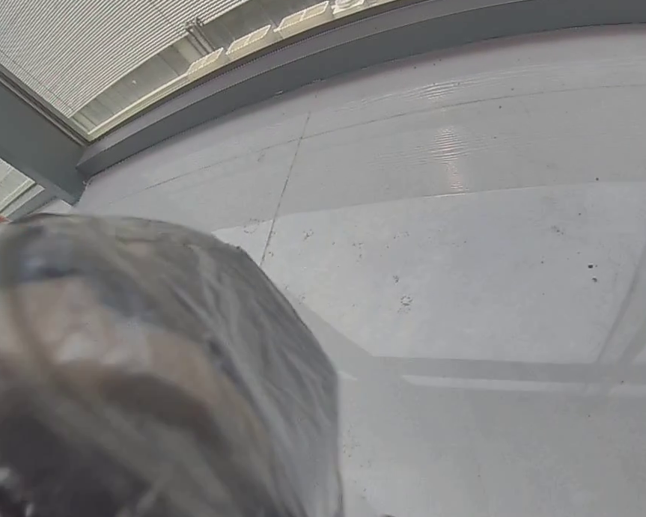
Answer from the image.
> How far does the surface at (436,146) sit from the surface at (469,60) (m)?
That's roughly 0.169 meters.
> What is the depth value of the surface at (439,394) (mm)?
The depth is 296 millimeters.
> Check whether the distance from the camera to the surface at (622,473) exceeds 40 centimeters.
No
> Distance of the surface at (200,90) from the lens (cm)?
Roughly 73.5 centimeters from the viewpoint.
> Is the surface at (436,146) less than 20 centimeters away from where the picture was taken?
No
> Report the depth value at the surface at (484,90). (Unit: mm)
That's 451 millimeters.
